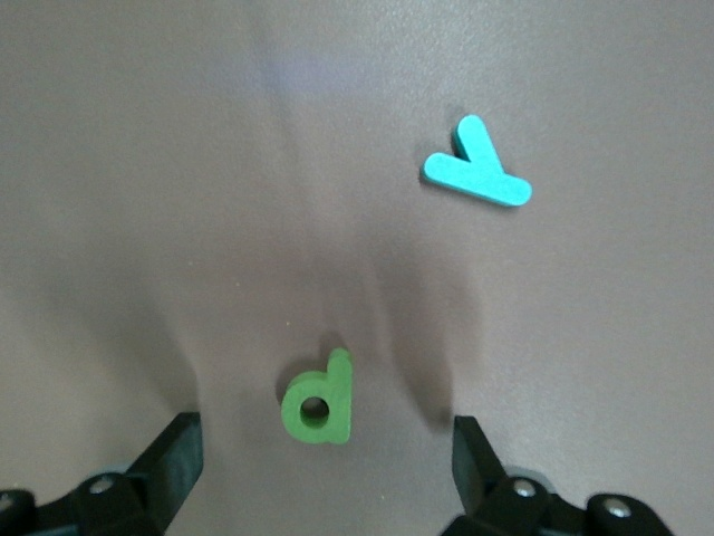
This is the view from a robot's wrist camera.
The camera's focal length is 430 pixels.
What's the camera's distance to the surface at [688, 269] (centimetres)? Estimated at 14.8cm.
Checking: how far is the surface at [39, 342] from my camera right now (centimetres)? It's about 15.2cm away.
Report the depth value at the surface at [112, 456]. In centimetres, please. About 15.8cm.
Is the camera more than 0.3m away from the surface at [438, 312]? no
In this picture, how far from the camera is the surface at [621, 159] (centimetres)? That's 14.3cm.
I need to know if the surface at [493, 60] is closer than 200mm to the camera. yes
